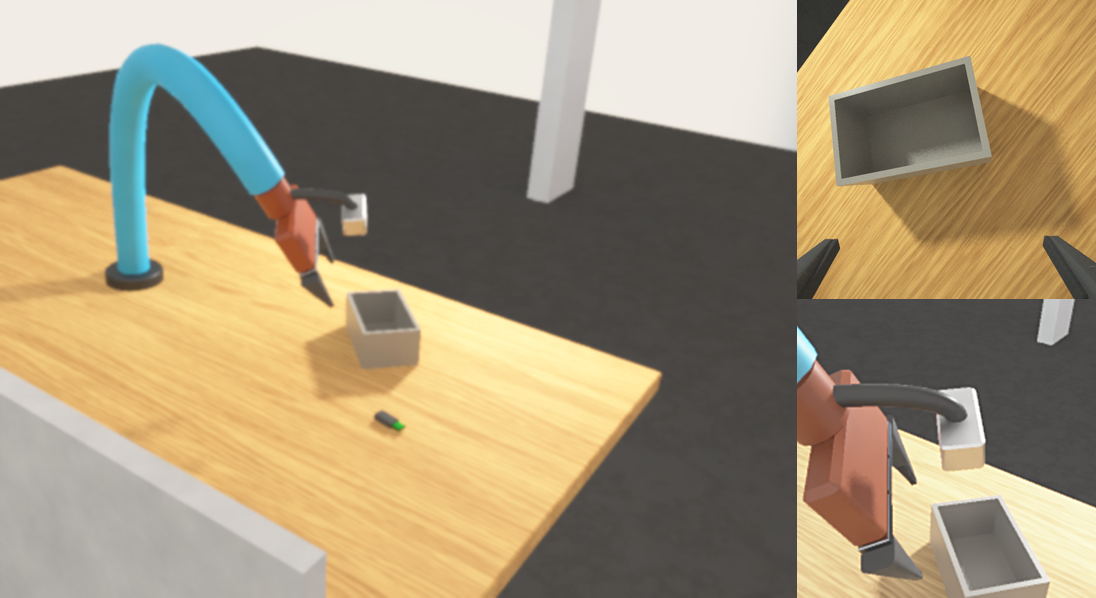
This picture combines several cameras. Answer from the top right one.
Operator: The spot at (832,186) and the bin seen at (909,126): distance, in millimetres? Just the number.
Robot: 111
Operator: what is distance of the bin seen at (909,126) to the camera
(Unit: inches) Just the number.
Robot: 9
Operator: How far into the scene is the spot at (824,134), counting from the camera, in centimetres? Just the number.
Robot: 24
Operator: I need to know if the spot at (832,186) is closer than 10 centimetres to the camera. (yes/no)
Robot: No.
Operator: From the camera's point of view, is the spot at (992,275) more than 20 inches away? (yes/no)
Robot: No.
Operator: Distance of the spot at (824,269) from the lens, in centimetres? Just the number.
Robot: 8
